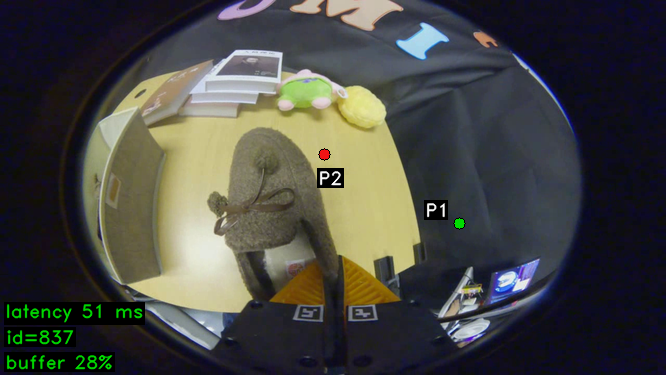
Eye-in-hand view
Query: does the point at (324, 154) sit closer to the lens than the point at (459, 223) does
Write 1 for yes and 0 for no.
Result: 1
